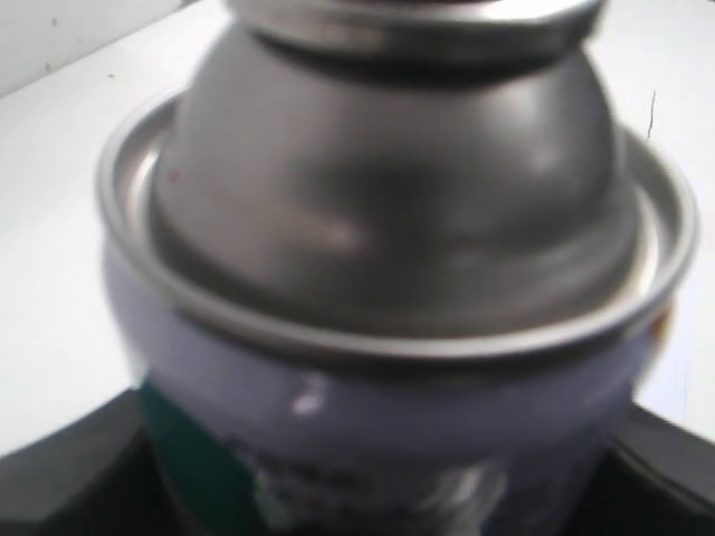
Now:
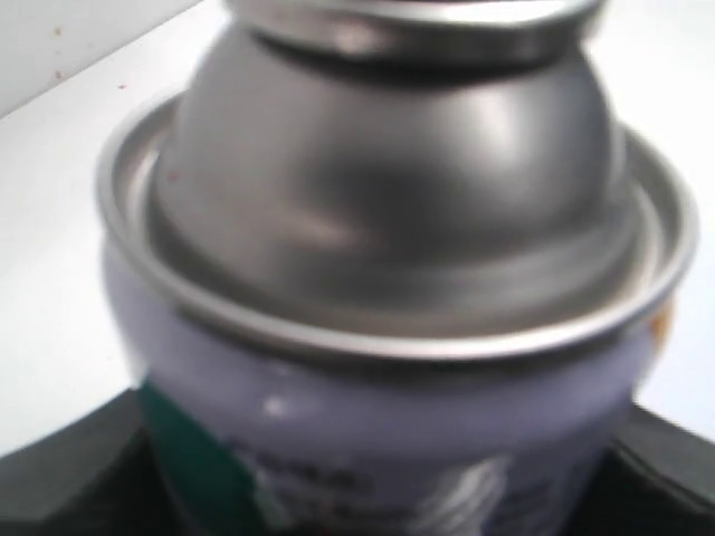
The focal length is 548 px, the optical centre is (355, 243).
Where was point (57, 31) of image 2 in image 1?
[54, 23]
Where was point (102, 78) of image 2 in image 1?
[90, 71]
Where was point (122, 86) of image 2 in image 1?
[112, 75]
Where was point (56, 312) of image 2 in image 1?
[94, 247]
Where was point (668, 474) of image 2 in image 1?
on the gripper
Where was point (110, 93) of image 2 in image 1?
[101, 81]
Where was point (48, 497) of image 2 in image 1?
on the gripper
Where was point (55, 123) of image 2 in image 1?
[52, 105]
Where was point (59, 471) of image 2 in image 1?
on the gripper
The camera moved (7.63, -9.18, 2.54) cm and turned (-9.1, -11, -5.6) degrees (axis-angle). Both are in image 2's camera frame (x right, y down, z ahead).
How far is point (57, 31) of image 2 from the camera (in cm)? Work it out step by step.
Match in image 1: (54, 23)
Lens distortion: small
Without the rotation = (54, 23) rotated by (9.1, 11, 5.6) degrees = (187, -87)
Disparity in x = 187 - 57 = 130 px
Pixels from centre = 187 - 355 = -168 px
Depth = (focal length · move right - pixels from centre · move ahead) / disparity = (548 · 7.63 - (-168) · 2.54) / 130 = (4181.24 - (-426.72)) / 130 = 4607.96 / 130 = 35.4 cm
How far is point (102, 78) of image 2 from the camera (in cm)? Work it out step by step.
Match in image 1: (90, 71)
Lens distortion: small
Without the rotation = (90, 71) rotated by (9.1, 11, 5.6) degrees = (219, -35)
Disparity in x = 219 - 102 = 117 px
Pixels from centre = 219 - 355 = -136 px
Depth = (focal length · move right - pixels from centre · move ahead) / disparity = (548 · 7.63 - (-136) · 2.54) / 117 = (4181.24 - (-345.44)) / 117 = 4526.68 / 117 = 38.7 cm
